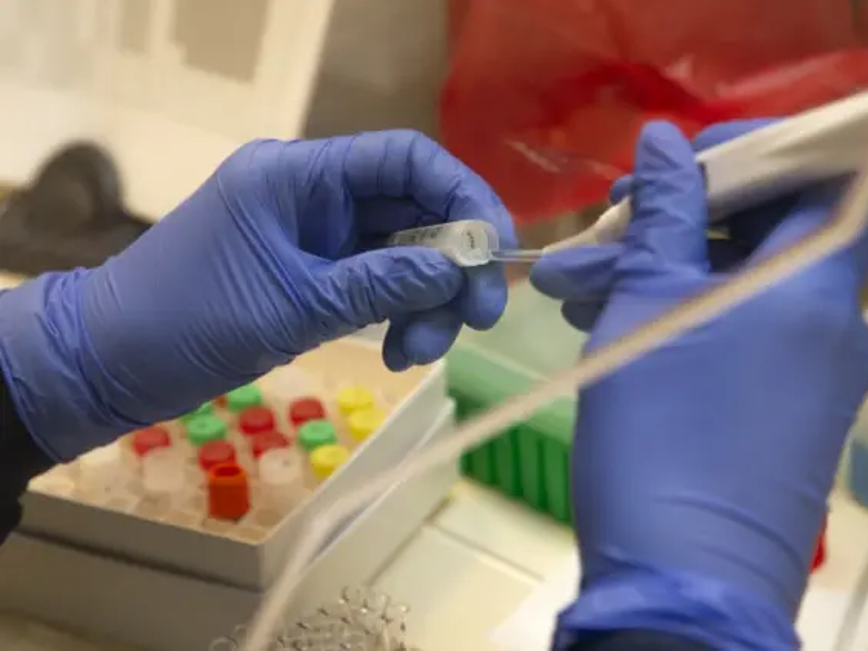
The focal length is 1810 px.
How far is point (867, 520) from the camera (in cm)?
78.8
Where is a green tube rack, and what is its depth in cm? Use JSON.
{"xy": [507, 377], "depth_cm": 80.2}
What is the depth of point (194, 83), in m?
0.88
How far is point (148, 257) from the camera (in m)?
0.67
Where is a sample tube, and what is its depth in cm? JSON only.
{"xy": [280, 479], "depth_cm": 73.5}
